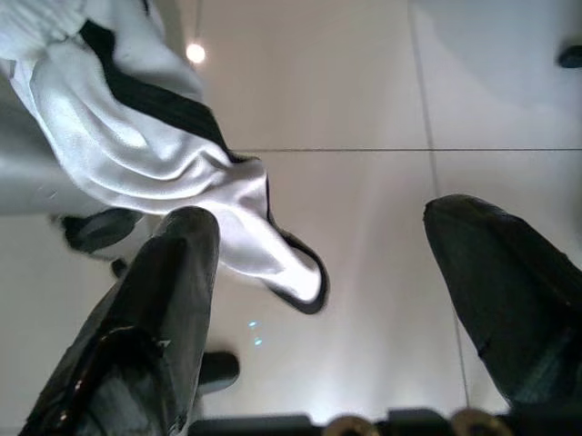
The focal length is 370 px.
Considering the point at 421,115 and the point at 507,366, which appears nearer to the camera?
the point at 507,366

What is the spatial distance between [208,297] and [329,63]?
883 mm

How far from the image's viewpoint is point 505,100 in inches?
33.99

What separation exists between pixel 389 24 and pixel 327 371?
82.9 centimetres

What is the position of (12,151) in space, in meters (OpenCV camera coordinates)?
(-0.144, -0.032, 0.189)

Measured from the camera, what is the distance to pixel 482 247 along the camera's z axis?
3.01 inches

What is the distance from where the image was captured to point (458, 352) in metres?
0.69

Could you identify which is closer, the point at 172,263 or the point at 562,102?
the point at 172,263

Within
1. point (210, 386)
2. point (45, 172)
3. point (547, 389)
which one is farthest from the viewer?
point (210, 386)

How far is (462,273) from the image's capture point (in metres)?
0.09

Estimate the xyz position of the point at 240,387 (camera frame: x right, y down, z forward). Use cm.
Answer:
(-8.8, 32.1, 66.7)

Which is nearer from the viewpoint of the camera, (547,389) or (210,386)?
(547,389)

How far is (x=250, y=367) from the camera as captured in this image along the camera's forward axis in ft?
2.22

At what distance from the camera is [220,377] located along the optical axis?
0.65 m

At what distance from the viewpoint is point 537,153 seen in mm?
835

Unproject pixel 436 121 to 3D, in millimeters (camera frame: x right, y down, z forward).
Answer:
(344, -214, 845)

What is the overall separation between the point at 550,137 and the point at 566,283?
3.230 feet

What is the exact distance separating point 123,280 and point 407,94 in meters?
0.90

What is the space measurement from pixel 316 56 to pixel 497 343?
90.6 centimetres

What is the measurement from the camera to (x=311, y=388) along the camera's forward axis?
668mm

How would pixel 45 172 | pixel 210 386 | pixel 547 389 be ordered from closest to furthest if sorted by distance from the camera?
pixel 547 389 → pixel 45 172 → pixel 210 386

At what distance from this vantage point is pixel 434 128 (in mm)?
840

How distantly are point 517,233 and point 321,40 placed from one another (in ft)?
3.06
